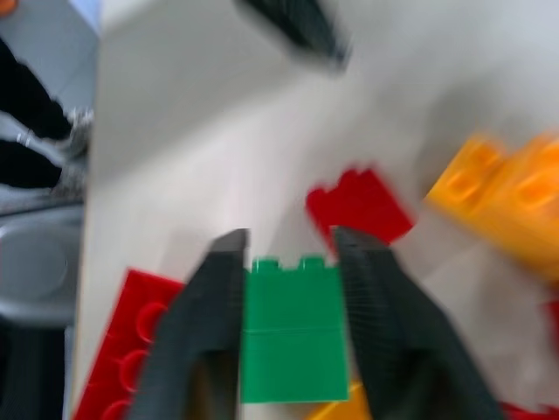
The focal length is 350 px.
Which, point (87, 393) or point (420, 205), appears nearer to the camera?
point (87, 393)

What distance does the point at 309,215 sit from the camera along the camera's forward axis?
136mm

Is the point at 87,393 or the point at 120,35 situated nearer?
the point at 87,393

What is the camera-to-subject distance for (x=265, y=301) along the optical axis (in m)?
0.10

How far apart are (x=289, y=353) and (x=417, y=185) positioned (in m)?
0.09

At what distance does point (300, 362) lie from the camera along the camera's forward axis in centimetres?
9.7

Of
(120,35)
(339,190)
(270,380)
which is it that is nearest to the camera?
(270,380)

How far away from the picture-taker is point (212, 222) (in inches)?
6.01

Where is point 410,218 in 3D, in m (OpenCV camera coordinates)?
(0.049, 0.003, 0.124)

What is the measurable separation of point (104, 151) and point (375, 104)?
13.5 cm

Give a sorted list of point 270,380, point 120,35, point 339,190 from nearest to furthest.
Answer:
1. point 270,380
2. point 339,190
3. point 120,35

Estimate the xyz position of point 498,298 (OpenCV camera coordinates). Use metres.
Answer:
(0.084, 0.034, 0.129)

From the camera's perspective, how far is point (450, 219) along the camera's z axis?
0.14 meters

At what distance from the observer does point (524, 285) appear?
128 mm

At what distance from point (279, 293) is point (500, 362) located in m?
0.09

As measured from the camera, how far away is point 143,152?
171 millimetres

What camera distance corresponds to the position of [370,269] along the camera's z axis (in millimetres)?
73

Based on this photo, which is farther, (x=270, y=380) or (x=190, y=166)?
(x=190, y=166)

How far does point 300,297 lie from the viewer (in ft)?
0.33

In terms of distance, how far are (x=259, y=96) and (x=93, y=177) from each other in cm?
9.1

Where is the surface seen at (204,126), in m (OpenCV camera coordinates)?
(-0.035, -0.041, 0.171)

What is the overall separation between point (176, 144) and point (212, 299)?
0.12 metres
